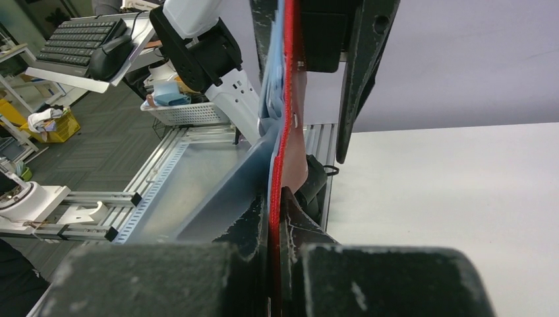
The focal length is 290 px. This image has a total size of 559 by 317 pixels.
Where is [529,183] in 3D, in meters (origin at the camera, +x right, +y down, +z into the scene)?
(0.470, 0.046, 0.528)

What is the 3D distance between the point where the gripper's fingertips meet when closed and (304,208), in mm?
368

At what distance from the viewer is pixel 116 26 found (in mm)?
567

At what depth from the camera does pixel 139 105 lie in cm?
312.5

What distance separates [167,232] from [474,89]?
0.781 metres

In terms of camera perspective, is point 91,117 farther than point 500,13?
Yes

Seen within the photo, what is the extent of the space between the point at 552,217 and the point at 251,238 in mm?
617

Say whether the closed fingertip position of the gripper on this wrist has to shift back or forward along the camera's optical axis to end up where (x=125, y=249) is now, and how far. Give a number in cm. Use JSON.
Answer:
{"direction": "back", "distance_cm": 11.5}

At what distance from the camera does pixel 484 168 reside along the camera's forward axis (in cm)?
57.8

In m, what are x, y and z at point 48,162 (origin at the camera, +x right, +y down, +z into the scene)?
(-2.170, 0.031, 2.668)

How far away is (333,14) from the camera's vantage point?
6.97 inches

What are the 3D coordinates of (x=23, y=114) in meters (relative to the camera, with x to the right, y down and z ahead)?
(-2.902, -0.511, 3.218)

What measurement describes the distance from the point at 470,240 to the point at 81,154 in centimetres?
303.9

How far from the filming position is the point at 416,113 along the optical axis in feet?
2.383

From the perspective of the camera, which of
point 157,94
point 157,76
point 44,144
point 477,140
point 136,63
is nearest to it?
point 477,140

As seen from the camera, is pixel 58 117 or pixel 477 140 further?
pixel 58 117

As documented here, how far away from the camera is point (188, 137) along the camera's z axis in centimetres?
94.3

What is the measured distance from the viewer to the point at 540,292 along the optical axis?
405 mm

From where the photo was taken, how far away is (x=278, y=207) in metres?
0.105

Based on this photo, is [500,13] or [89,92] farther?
[89,92]

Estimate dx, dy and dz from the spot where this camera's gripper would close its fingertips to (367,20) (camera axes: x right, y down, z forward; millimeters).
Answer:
(50, -92, 4)

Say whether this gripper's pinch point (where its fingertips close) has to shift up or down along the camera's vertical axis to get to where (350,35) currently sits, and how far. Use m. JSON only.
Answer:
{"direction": "up", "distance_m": 0.101}

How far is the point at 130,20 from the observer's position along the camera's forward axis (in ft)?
1.873

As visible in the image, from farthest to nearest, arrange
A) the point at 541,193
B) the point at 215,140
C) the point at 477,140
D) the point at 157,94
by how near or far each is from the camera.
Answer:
1. the point at 157,94
2. the point at 215,140
3. the point at 477,140
4. the point at 541,193

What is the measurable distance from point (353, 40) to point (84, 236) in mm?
785

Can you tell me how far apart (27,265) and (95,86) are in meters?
0.557

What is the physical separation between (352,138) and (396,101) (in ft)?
0.466
